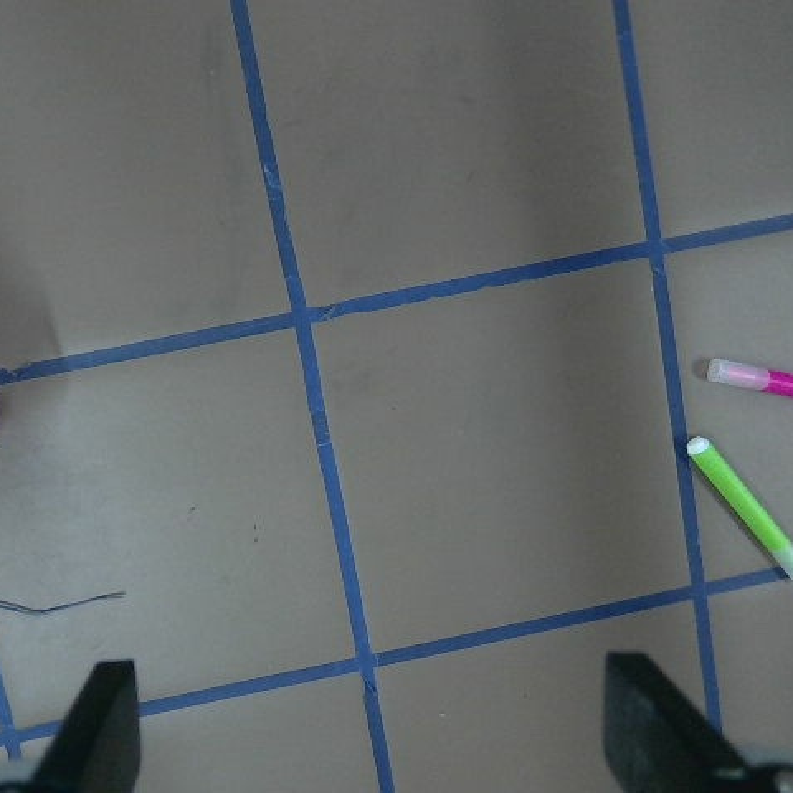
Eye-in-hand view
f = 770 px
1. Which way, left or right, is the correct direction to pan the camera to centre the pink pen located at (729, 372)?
right
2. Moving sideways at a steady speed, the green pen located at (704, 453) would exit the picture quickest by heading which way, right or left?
right
